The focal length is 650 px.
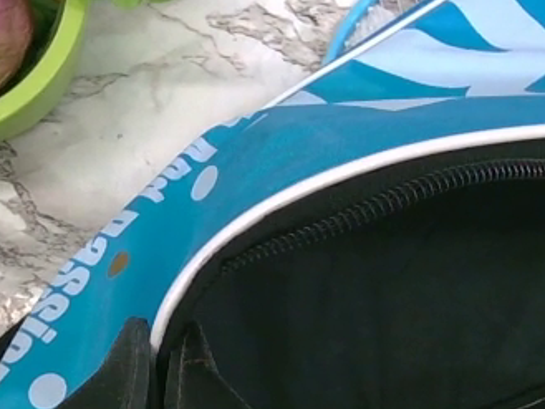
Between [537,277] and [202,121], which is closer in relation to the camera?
[537,277]

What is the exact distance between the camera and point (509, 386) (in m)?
0.297

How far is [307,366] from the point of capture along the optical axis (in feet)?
0.943

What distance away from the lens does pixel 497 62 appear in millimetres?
323

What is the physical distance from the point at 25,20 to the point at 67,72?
29 mm

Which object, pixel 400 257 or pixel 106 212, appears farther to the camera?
pixel 106 212

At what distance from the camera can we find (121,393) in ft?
0.312

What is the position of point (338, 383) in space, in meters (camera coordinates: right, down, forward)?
(0.029, 0.080, 0.289)

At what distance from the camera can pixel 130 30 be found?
13.27 inches

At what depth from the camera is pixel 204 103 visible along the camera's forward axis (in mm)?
332

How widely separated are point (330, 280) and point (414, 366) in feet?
0.177

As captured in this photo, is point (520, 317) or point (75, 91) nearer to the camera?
point (520, 317)

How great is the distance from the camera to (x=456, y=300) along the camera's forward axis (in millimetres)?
296

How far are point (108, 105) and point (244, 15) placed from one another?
8.4cm

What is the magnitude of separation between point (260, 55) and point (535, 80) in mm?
129

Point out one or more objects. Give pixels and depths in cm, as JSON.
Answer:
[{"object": "blue cover", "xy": [456, 63], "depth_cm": 32.5}]

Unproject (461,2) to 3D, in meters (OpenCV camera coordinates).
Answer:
(0.091, -0.098, 0.337)

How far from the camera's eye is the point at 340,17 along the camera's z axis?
0.346 m
